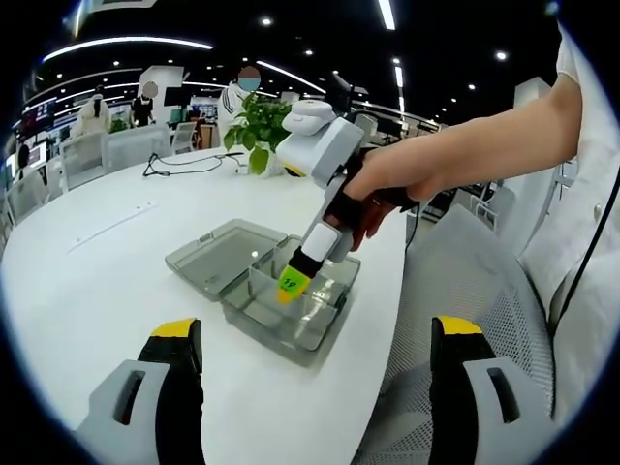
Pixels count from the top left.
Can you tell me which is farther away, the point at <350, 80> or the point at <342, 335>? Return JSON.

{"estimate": "point at <350, 80>"}

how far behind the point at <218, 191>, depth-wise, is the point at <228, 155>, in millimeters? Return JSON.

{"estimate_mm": 423}

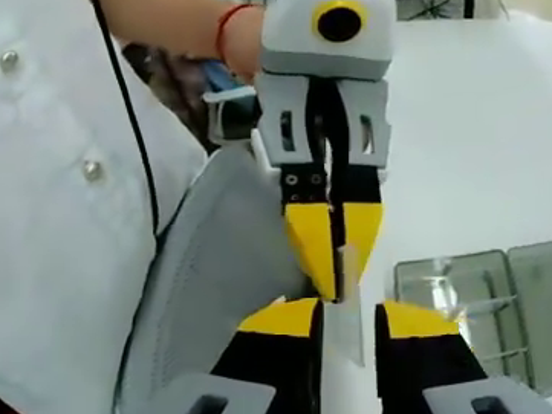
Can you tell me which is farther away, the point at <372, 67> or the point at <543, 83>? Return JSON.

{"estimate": "point at <543, 83>"}

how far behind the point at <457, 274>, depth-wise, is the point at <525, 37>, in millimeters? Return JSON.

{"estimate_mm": 193}

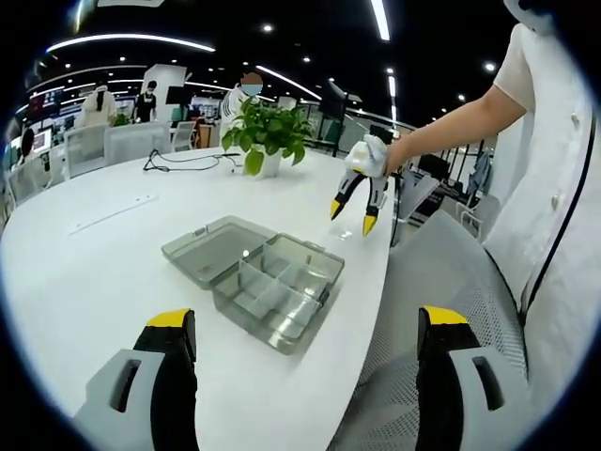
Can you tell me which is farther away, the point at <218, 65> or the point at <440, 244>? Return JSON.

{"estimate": "point at <218, 65>"}

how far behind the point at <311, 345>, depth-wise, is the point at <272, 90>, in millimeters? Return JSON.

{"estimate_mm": 4699}

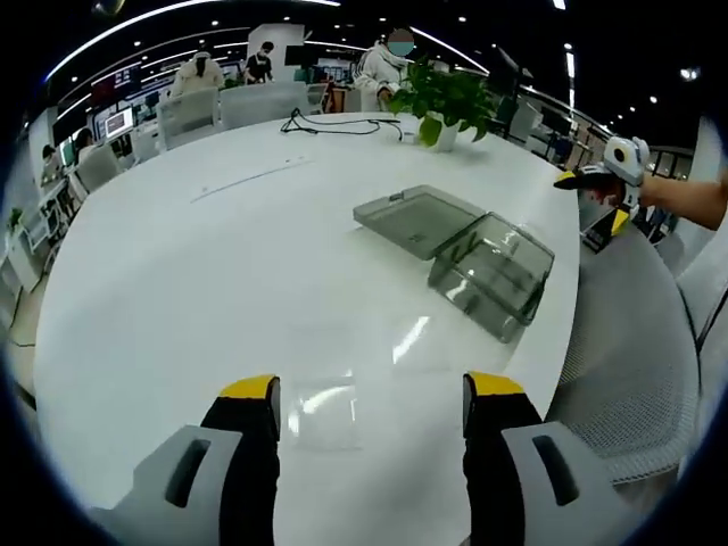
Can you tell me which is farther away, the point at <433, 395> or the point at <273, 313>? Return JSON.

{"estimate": "point at <273, 313>"}

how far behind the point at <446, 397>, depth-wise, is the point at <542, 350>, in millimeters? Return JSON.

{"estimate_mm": 35}

